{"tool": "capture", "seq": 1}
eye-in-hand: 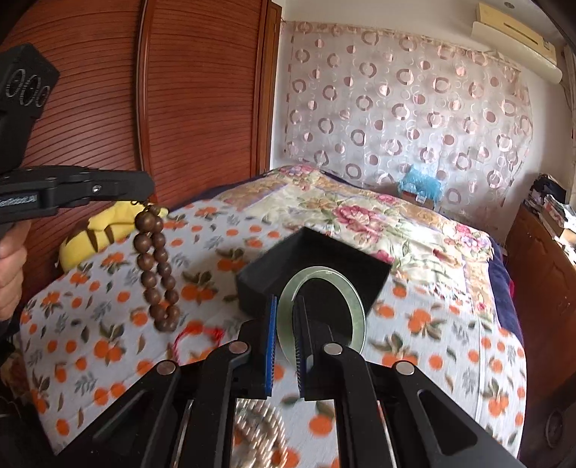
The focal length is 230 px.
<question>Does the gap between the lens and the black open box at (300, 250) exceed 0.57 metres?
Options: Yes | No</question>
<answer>No</answer>
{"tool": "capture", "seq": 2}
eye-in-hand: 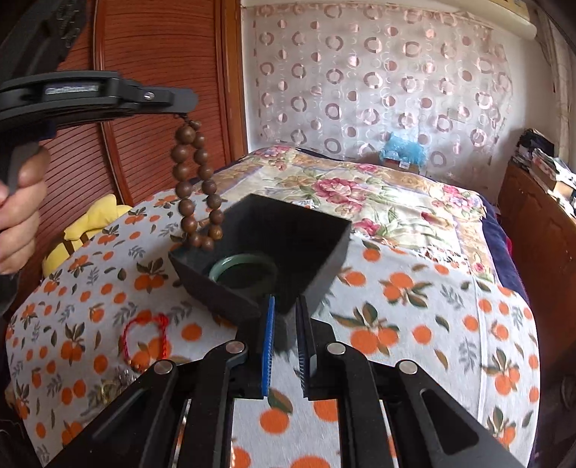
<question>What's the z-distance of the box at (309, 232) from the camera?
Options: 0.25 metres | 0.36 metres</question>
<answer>0.25 metres</answer>
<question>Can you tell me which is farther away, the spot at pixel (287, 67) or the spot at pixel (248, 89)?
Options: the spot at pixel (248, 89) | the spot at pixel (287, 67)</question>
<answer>the spot at pixel (248, 89)</answer>
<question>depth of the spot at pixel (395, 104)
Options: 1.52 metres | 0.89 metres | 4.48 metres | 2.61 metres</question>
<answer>1.52 metres</answer>
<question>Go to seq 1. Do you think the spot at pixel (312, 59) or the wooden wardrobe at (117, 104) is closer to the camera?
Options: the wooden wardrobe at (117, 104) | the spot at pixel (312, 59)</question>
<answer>the wooden wardrobe at (117, 104)</answer>
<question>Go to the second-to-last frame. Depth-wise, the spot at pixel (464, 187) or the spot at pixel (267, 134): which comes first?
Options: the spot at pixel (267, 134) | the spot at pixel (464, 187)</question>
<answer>the spot at pixel (464, 187)</answer>
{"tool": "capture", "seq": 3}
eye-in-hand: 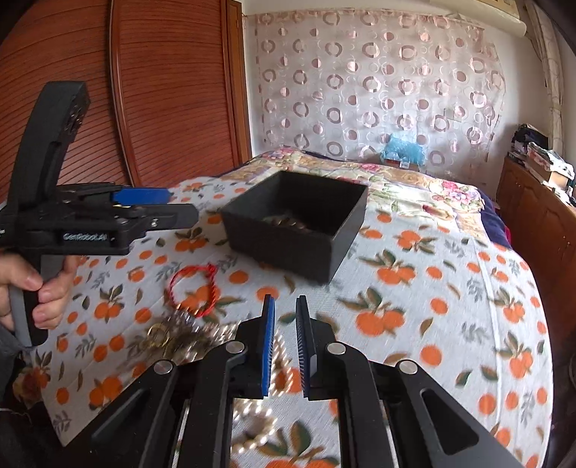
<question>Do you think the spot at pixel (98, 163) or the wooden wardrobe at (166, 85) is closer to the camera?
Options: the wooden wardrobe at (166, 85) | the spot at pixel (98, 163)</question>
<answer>the spot at pixel (98, 163)</answer>
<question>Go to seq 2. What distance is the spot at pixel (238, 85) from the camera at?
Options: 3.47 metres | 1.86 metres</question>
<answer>1.86 metres</answer>
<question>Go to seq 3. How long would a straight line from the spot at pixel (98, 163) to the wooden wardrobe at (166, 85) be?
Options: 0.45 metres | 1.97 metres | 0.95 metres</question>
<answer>0.45 metres</answer>
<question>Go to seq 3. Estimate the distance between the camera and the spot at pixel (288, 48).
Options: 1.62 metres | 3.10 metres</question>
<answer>1.62 metres</answer>
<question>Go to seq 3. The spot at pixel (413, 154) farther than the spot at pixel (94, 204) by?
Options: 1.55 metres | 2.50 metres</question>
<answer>1.55 metres</answer>
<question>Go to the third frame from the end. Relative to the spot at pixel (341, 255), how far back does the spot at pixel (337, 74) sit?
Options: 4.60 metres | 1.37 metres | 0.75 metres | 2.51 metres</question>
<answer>1.37 metres</answer>
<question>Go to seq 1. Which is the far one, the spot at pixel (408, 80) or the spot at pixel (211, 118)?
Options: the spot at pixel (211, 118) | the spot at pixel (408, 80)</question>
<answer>the spot at pixel (408, 80)</answer>
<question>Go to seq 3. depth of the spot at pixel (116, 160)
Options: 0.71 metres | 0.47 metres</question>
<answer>0.71 metres</answer>
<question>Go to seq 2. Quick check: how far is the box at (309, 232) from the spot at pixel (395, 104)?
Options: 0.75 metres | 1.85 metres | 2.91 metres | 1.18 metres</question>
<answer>1.85 metres</answer>
